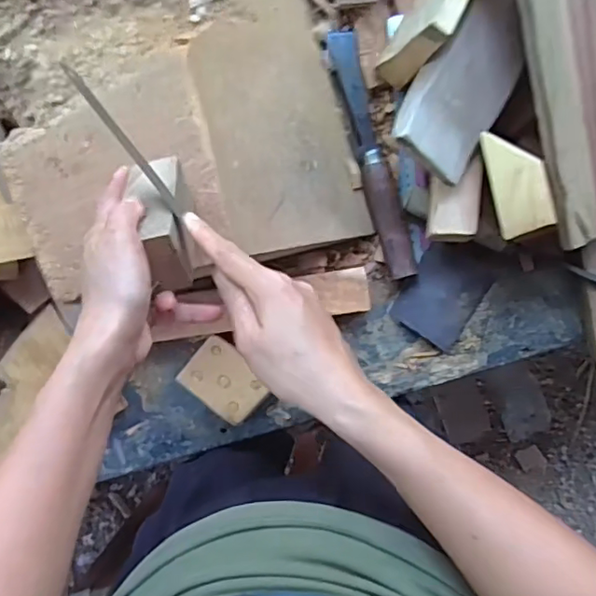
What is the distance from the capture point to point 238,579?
35.0cm

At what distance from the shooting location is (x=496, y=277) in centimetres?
64.7

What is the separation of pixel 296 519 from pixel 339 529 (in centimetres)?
2.9

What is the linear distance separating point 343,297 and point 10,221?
12.94 inches

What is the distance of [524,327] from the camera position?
65.9 cm

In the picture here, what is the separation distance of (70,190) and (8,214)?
87 mm

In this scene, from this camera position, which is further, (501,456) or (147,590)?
(501,456)

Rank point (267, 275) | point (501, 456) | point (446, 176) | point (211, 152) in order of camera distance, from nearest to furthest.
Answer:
point (267, 275) → point (211, 152) → point (446, 176) → point (501, 456)

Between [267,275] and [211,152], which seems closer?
[267,275]

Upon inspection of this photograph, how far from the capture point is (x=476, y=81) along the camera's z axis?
546mm

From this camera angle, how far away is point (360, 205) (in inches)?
25.08

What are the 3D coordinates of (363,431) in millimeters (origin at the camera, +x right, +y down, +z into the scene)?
(39, 80, 341)

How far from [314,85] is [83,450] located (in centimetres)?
43.7

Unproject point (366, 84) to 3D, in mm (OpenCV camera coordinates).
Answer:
(72, -221, 637)

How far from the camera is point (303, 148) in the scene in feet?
1.955

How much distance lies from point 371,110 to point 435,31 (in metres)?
0.148

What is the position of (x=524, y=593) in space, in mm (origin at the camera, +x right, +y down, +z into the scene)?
(122, 160, 302)

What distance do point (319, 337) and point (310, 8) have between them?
1.380 feet

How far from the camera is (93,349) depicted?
0.347 metres

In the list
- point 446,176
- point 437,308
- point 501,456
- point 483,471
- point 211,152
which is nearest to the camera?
point 483,471

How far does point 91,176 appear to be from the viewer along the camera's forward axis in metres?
0.508

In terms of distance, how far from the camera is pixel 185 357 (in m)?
0.673

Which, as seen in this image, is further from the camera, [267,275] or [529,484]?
[529,484]
